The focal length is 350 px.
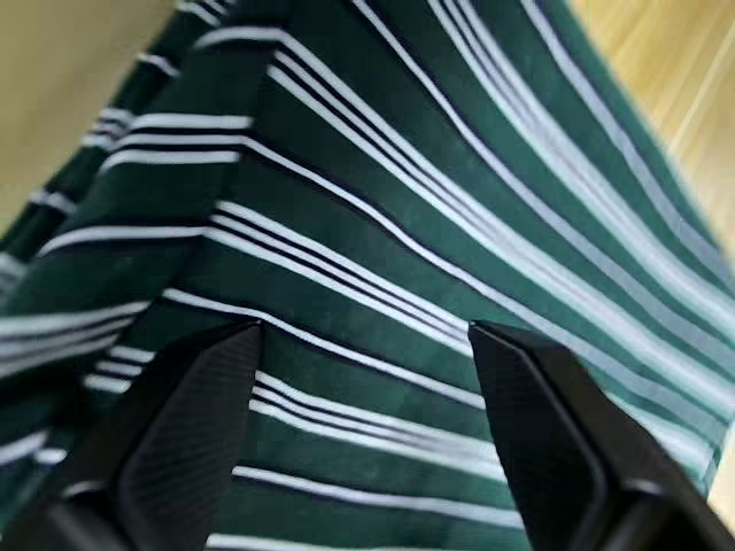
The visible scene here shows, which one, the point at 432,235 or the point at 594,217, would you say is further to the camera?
the point at 594,217

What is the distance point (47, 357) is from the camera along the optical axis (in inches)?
3.42

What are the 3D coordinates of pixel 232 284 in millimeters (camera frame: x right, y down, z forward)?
(-38, -4, 97)

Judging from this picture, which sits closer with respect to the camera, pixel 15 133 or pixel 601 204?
pixel 15 133

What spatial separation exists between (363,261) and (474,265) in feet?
0.164

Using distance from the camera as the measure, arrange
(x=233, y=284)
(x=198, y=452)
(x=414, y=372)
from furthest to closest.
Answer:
(x=414, y=372) > (x=233, y=284) > (x=198, y=452)

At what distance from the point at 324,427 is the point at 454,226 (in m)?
0.085

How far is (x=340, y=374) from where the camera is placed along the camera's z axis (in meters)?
0.113

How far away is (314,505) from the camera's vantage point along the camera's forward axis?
113mm

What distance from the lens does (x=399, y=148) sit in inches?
4.53

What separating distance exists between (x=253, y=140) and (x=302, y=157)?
0.54 inches

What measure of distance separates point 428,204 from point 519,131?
5.5 cm

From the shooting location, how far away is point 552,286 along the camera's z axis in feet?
0.527

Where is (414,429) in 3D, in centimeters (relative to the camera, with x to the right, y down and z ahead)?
(1.7, 4.9, 12.8)

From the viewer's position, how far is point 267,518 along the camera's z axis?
0.106m

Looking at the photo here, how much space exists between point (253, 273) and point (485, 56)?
114 mm

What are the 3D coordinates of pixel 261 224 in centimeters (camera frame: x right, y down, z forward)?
(-3.0, -2.0, 9.8)

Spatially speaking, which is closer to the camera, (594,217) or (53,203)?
(53,203)

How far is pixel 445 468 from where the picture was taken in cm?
13.3

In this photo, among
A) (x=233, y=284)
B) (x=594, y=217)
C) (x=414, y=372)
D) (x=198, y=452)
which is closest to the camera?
(x=198, y=452)

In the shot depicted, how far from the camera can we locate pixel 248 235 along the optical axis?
97 millimetres

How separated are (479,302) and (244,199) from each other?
0.095 m

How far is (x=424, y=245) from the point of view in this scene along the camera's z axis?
0.125 m
